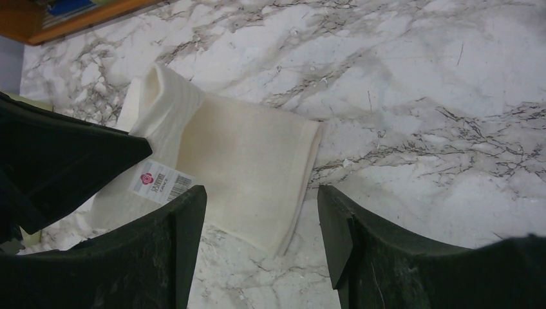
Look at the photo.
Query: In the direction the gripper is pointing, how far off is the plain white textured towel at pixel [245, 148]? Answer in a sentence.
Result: The forward distance from the fingertips along the tool axis to the plain white textured towel at pixel [245, 148] is 13.9 centimetres.
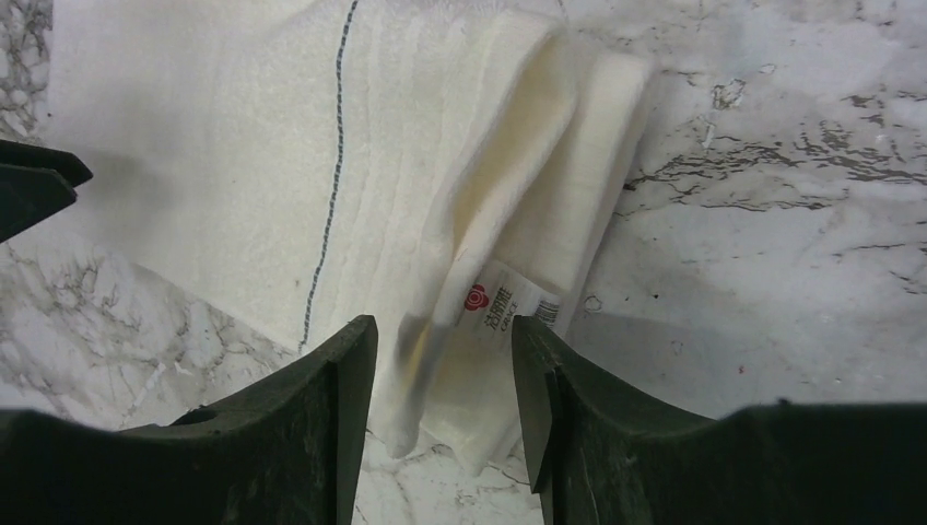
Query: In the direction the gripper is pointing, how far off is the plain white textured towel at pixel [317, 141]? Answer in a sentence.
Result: The forward distance from the fingertips along the tool axis to the plain white textured towel at pixel [317, 141] is 7.2 centimetres.
